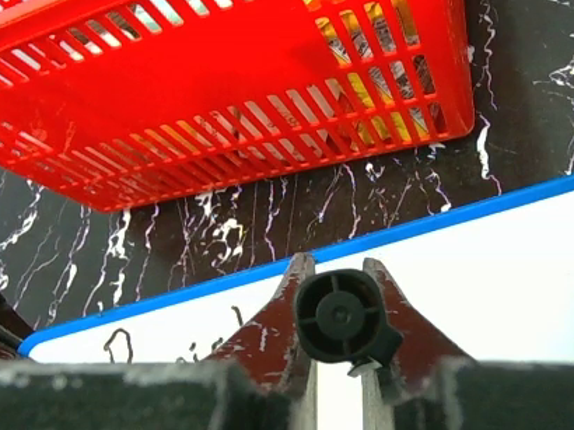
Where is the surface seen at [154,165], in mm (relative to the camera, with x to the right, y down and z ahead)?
(-109, -41, 471)

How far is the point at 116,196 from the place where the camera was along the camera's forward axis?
1.754ft

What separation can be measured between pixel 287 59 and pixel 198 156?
0.141m

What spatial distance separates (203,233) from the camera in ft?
1.648

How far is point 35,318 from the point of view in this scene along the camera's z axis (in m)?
0.558

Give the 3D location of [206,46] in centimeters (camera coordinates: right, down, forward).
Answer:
(-4.8, -10.2, 33.6)

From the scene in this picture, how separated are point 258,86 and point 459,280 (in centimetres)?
21.3

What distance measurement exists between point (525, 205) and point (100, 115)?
0.316 meters

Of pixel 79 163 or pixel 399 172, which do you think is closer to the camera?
pixel 399 172

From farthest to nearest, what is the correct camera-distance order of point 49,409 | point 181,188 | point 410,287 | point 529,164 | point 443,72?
point 181,188, point 529,164, point 443,72, point 410,287, point 49,409

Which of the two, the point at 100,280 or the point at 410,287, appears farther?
the point at 100,280

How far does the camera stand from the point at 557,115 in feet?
1.252

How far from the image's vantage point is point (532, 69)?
0.413m

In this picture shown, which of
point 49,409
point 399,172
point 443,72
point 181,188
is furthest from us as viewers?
point 181,188

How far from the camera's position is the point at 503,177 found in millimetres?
381

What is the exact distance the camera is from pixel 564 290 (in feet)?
0.614

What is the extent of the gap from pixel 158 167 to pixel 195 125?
7.5 cm

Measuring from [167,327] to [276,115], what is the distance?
19.2 cm

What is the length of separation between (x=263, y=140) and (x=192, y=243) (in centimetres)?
13.2

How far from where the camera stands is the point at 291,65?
0.344 m

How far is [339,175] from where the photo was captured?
45.7 cm

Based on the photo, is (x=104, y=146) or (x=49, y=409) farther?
(x=104, y=146)

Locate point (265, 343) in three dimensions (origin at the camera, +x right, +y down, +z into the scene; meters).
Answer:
(-0.003, 0.021, 0.091)
